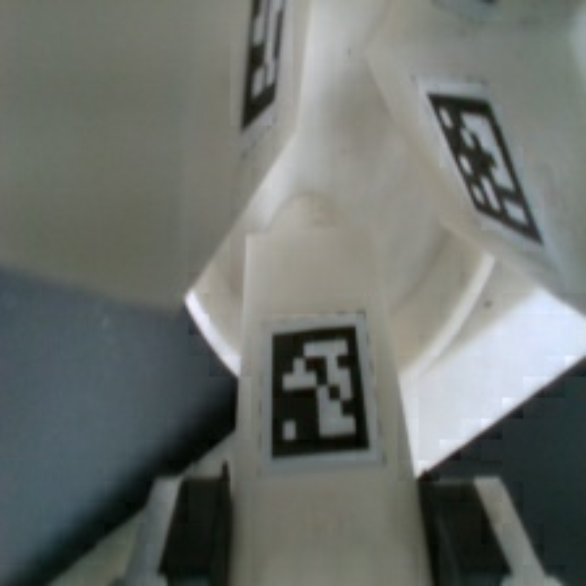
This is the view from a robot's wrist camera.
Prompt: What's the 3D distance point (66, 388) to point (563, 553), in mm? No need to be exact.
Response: The distance of point (66, 388) from point (563, 553) is about 217mm.

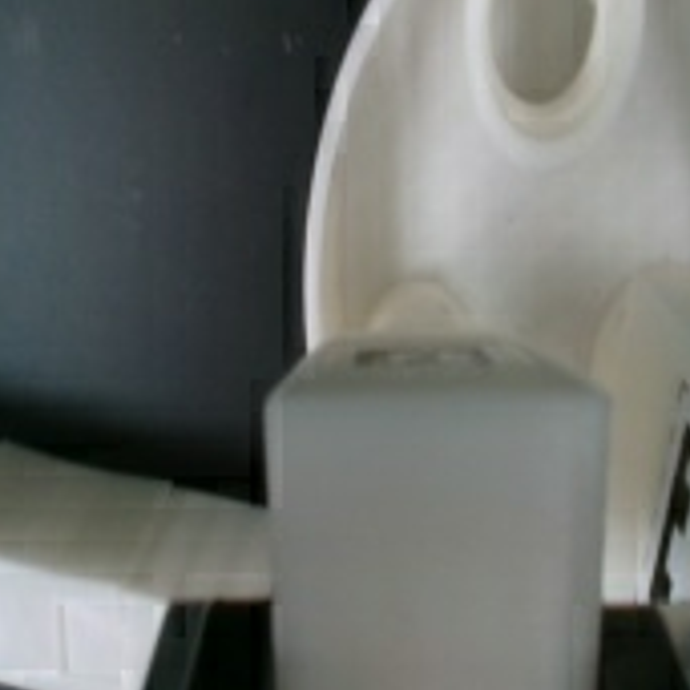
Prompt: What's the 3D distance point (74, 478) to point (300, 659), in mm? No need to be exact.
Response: The distance of point (74, 478) from point (300, 659) is about 129mm.

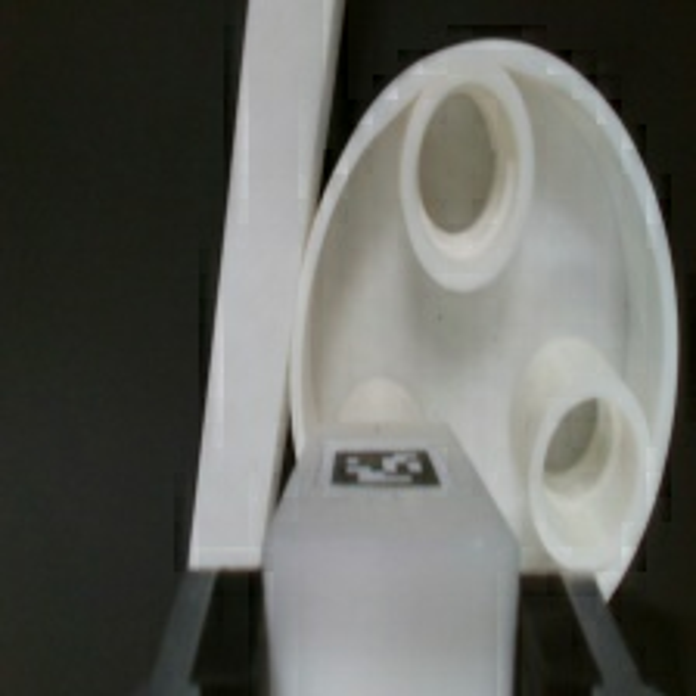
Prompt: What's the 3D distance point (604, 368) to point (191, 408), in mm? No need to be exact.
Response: The distance of point (604, 368) from point (191, 408) is about 132mm.

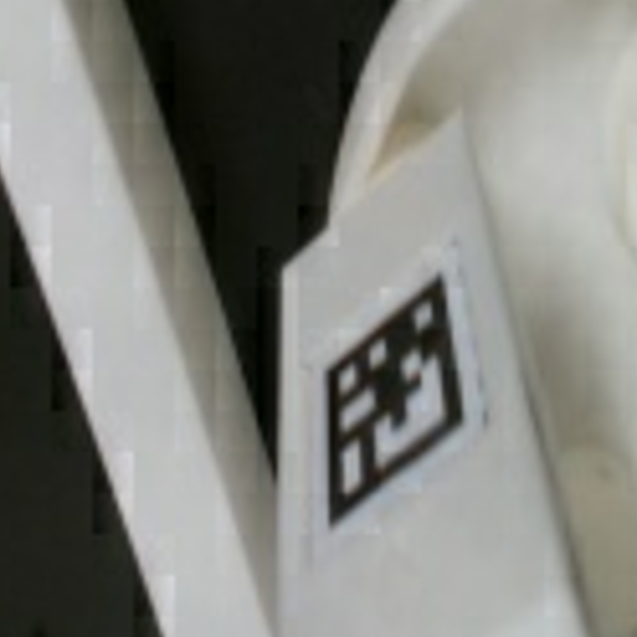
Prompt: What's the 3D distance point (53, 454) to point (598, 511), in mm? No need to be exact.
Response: The distance of point (53, 454) from point (598, 511) is about 123mm.

